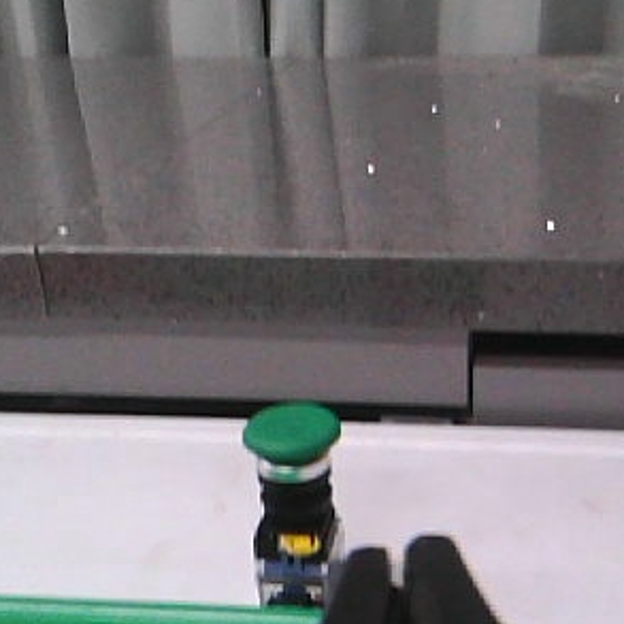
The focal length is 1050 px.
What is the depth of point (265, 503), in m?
0.410
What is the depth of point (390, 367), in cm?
56.5
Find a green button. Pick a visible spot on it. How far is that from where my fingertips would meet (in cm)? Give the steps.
Where the fingertips would meet: at (418, 623), depth ≈ 11.7 cm
Green button: at (292, 433), depth ≈ 40.0 cm
Ahead = object depth - fingertip depth = 40.0 - 11.7 = 28.3 cm
Right of the fingertips ≈ -4.1 cm
Down from the fingertips ≈ 0.6 cm
Distance = √(ahead² + right² + down²) = √(28.3² + (-4.1)² + 0.6²) = 28.6 cm
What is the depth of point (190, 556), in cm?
46.2
